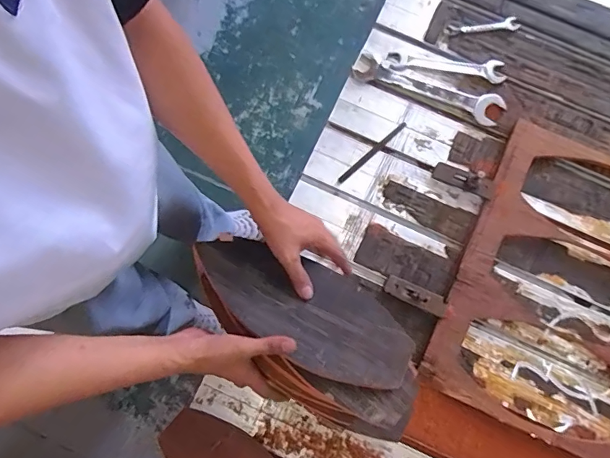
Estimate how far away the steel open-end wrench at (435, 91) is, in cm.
75.0
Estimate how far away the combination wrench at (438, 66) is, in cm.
76.2
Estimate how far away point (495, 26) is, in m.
0.77
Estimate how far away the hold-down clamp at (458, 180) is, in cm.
71.0
